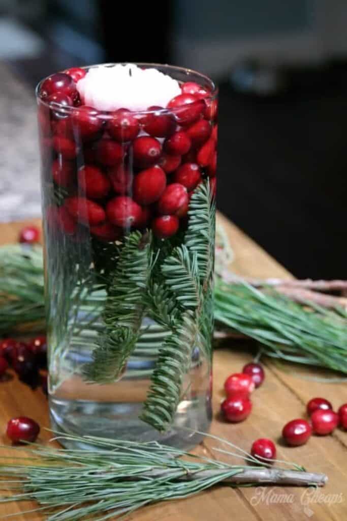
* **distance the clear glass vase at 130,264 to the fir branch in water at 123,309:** 27 millimetres
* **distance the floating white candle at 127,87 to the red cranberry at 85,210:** 67 millimetres
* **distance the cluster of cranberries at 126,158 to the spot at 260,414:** 191 millimetres
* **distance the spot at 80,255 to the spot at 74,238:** 10 millimetres
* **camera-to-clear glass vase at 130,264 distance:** 681 millimetres
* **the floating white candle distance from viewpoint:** 668 millimetres
